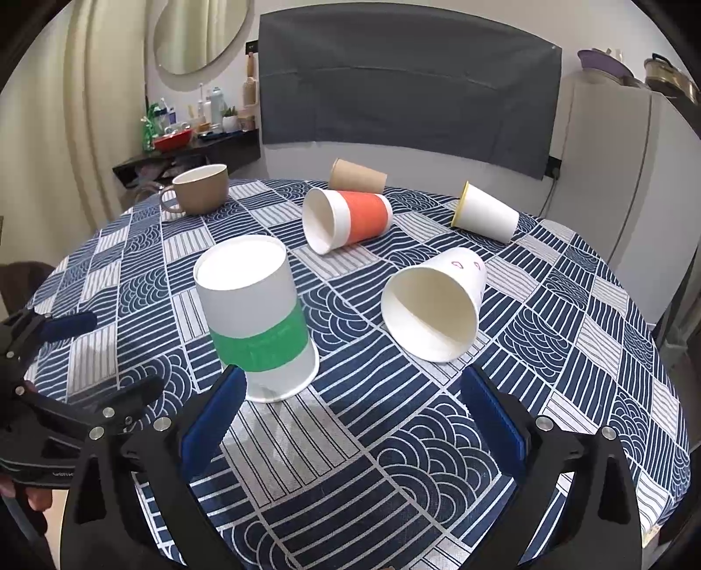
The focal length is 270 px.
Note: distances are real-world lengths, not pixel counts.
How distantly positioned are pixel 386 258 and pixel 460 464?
225mm

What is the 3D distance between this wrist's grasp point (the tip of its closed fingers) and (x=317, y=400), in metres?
0.061

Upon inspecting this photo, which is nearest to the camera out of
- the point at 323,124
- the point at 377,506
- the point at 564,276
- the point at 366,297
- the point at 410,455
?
the point at 377,506

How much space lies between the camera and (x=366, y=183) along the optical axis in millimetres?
402

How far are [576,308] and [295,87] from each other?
3.614 feet

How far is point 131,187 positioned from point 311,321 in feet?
4.254

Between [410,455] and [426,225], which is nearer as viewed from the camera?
[410,455]

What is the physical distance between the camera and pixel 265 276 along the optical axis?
12.4 cm

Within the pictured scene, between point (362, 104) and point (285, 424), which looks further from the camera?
point (362, 104)

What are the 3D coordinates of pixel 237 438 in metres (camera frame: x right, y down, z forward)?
(-0.072, 0.094, 0.145)

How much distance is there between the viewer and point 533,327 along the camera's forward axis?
0.227m

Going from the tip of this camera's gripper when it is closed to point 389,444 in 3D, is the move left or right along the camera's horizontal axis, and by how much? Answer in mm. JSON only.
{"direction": "right", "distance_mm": 24}

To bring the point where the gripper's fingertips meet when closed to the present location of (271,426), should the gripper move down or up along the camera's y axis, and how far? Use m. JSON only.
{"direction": "down", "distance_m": 0.050}

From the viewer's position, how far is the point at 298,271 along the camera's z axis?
28.1 centimetres

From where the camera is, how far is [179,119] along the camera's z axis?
34.09 inches

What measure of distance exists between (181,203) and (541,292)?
1.803 feet

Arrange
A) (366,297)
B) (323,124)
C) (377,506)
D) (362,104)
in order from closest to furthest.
(377,506) → (366,297) → (362,104) → (323,124)

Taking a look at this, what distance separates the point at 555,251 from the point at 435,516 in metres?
0.445

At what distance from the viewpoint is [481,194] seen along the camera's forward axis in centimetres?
33.2

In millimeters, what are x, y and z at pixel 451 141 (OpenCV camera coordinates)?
(379, -555, 834)

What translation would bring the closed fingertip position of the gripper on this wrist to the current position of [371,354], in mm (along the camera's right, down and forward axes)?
(16, 11, 75)

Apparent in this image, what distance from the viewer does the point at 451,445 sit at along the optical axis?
0.478ft

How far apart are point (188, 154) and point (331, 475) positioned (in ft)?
3.390

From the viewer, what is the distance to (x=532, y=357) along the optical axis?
199mm

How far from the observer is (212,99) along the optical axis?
0.830 m

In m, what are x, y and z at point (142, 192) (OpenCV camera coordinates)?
(-0.806, -0.388, 0.765)
